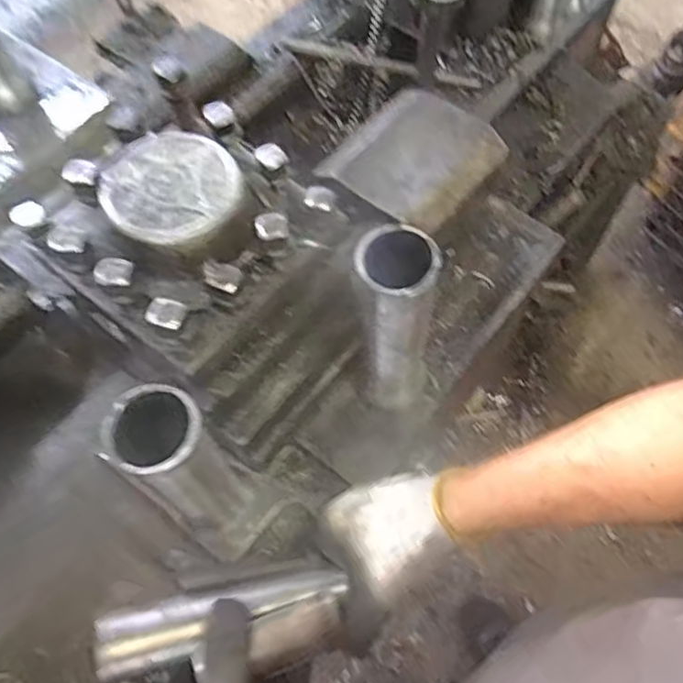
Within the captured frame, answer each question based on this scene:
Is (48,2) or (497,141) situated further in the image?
(48,2)

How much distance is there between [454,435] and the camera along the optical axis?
1458 millimetres

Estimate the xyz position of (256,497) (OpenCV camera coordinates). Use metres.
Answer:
(-0.065, 0.122, 0.547)

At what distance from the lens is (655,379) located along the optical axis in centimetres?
149.0

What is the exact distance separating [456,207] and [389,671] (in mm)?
1022

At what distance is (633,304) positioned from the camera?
1.623 m

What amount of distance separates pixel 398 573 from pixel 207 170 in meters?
0.278

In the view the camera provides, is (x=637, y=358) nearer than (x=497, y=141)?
No

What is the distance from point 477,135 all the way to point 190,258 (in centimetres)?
30.2

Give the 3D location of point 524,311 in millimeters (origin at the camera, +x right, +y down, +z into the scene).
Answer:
(398, -66, 1426)

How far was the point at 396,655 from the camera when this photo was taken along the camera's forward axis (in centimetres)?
129.9

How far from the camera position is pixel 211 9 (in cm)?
205.7

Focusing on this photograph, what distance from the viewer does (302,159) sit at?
82.9 cm

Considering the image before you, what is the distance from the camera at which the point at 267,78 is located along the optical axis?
0.786 metres

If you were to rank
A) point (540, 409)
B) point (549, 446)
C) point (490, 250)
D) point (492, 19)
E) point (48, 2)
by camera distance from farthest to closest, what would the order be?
point (48, 2), point (540, 409), point (492, 19), point (490, 250), point (549, 446)

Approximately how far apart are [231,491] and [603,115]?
0.677m

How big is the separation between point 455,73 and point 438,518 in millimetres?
561

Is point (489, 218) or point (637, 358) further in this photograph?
point (637, 358)

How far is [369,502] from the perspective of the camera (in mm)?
450

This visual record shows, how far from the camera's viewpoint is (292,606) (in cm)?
44.8

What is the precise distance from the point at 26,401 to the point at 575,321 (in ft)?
4.262

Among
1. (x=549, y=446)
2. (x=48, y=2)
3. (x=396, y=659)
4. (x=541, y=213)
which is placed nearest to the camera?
(x=549, y=446)

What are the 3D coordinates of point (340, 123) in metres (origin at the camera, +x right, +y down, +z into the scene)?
(0.001, -0.267, 0.819)
